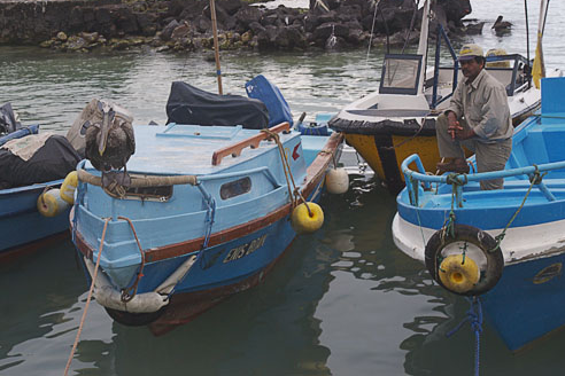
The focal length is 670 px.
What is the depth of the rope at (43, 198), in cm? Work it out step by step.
Edges: (49, 185), (43, 207)
Physical span ≈ 27.2 cm
Apparent span = √((49 - 43)² + (207 - 185)²) = 23 px
Depth = focal length × physical span / apparent span = 670 × 27.2 / 23 = 792.3 cm
